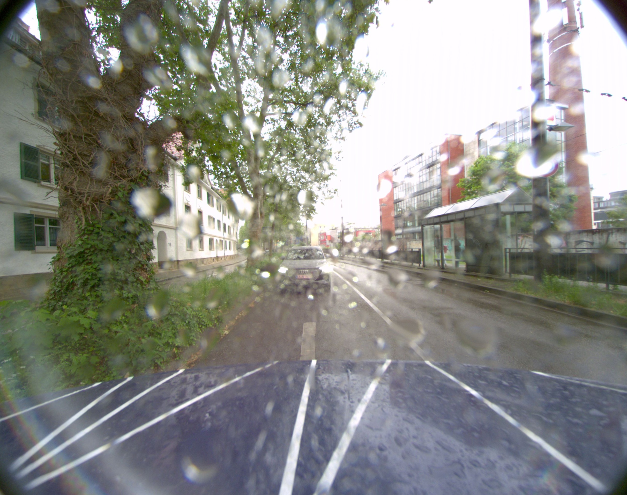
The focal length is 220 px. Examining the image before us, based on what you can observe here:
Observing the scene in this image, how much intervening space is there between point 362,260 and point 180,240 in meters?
17.3

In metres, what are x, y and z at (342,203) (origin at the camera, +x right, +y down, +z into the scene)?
(3.61, -6.06, 28.75)

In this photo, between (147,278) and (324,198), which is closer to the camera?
(147,278)

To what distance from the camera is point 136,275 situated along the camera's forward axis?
3.31 metres

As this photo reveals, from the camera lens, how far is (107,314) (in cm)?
280

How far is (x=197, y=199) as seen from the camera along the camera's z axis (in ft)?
80.2

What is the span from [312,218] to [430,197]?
26003 mm

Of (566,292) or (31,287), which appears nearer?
(566,292)

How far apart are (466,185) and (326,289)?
28.3 m

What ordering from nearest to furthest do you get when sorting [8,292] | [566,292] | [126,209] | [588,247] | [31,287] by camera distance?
[126,209], [566,292], [8,292], [31,287], [588,247]

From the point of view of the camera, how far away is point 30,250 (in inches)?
364

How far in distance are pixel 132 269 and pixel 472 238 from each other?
413 inches

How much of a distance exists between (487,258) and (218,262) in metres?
30.8

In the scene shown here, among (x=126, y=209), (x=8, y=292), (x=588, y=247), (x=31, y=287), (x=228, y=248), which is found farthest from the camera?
(x=228, y=248)

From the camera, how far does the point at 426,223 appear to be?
11345 millimetres

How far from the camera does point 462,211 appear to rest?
9554 mm

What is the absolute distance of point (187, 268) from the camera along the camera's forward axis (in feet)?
70.4

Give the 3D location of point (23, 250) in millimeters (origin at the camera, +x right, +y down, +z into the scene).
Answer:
(-11941, 14, 9014)

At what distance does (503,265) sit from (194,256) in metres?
24.7

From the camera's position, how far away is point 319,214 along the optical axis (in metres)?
22.7

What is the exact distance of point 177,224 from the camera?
20.0 meters

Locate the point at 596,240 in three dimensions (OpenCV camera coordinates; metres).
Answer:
(14.95, -0.52, 11.70)

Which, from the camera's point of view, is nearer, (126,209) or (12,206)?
(126,209)
